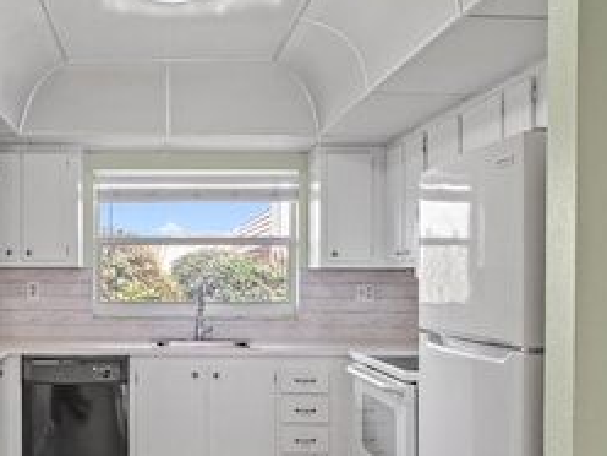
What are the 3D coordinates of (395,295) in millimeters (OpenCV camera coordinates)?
(561, 458, 4934)

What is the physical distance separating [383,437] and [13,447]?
2098 millimetres

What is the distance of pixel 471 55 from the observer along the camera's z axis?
9.29 ft

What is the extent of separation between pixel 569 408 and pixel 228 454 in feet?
8.71

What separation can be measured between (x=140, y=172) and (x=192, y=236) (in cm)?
54

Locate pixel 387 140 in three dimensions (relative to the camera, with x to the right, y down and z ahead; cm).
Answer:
(46, -50, 457)

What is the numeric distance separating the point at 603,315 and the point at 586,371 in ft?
0.45

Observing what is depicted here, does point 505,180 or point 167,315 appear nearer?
point 505,180

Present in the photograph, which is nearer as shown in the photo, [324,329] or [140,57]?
[140,57]

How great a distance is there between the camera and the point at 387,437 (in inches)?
131

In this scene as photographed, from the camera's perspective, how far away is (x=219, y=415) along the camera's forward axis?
4111 mm

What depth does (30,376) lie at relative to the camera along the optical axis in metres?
3.90

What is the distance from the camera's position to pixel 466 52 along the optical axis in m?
2.80

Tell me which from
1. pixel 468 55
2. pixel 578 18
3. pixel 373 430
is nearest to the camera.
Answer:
pixel 578 18

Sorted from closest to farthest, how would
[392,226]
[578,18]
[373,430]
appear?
[578,18]
[373,430]
[392,226]

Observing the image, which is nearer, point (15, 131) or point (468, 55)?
point (468, 55)

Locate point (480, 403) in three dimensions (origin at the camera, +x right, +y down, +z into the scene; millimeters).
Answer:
(486, 508, 2166)

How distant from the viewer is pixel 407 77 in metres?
3.14

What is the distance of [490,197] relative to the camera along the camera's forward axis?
86.2 inches

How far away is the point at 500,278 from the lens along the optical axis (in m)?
2.10

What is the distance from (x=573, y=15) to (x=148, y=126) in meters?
2.67

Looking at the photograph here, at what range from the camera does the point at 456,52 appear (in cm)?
280

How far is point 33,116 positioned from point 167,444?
204 centimetres
